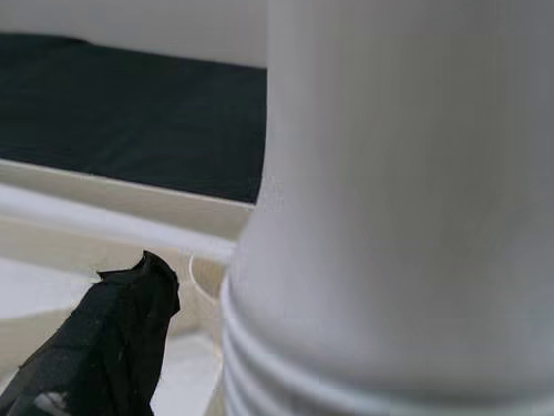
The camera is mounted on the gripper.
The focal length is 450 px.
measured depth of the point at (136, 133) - 44.0 centimeters.
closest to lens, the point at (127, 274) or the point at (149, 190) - The point at (127, 274).
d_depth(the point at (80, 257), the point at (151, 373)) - 18.2 centimeters.
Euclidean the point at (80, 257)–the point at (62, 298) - 2.7 centimeters.
